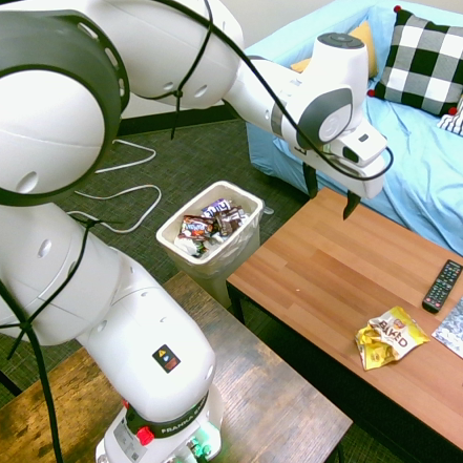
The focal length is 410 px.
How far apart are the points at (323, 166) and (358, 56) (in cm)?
22.6
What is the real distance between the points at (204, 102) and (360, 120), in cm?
33.7
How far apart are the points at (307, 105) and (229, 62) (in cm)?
19.1
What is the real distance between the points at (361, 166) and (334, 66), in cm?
17.1
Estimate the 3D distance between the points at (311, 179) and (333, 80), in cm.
28.1
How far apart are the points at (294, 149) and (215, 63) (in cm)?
44.3
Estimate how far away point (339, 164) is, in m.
0.713
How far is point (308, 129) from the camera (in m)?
0.548
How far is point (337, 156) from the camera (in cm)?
70.8
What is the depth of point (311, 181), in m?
0.817
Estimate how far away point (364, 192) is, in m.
0.702
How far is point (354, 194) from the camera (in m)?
0.739
